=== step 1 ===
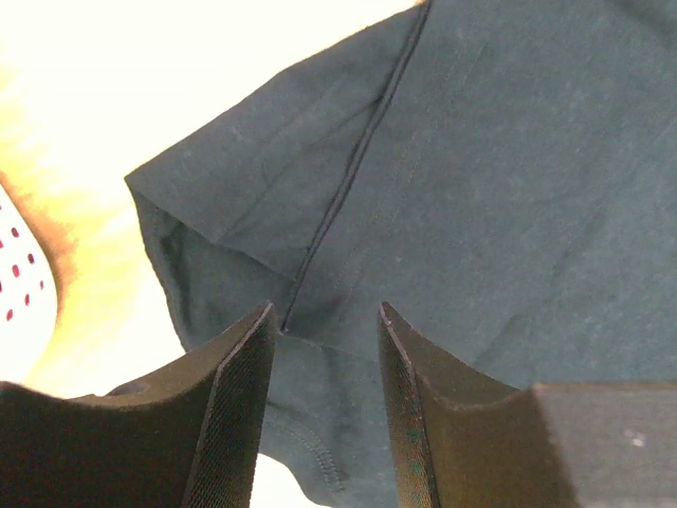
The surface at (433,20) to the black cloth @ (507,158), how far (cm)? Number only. 5.9
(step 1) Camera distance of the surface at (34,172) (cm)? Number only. 16.4
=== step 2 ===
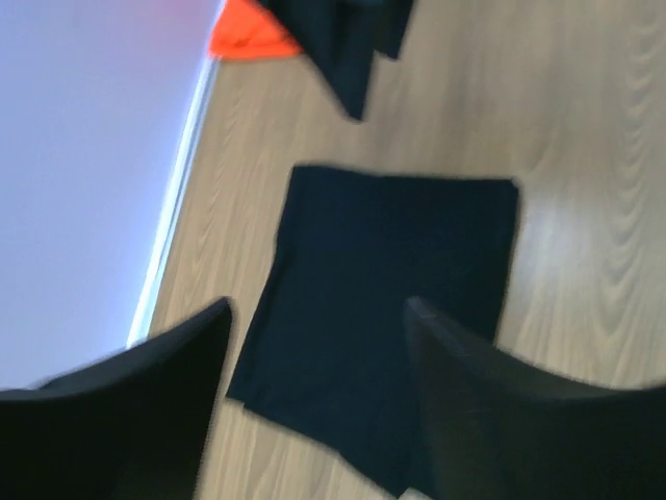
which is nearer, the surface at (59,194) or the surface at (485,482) surface at (485,482)
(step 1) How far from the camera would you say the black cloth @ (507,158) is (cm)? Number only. 16.5
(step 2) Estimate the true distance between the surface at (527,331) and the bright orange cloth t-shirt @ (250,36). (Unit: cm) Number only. 51.8
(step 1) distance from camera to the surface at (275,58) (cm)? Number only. 15.3
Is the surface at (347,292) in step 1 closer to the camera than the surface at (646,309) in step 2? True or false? true
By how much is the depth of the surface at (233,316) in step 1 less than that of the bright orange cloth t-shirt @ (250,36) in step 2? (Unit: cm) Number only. 37.9
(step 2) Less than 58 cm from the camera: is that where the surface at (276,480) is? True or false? true
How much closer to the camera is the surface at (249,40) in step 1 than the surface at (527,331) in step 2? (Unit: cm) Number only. 16.5
